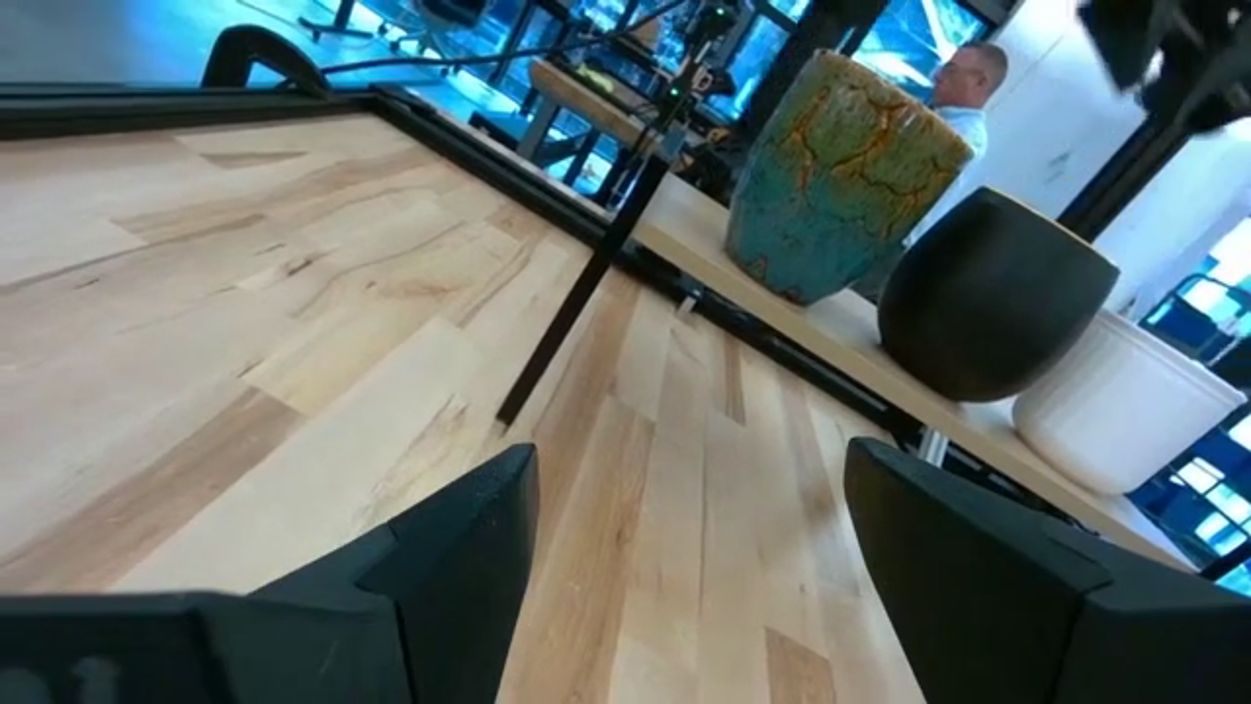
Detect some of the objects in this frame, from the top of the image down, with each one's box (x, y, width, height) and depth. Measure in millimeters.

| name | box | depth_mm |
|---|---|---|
| black metal rod | [367, 84, 243, 162] | 722 |
| black metal rod | [0, 88, 364, 53] | 356 |
| black metal rod | [1057, 117, 131, 125] | 662 |
| black plant pot | [878, 188, 242, 213] | 344 |
| white plant pot | [1013, 311, 232, 184] | 370 |

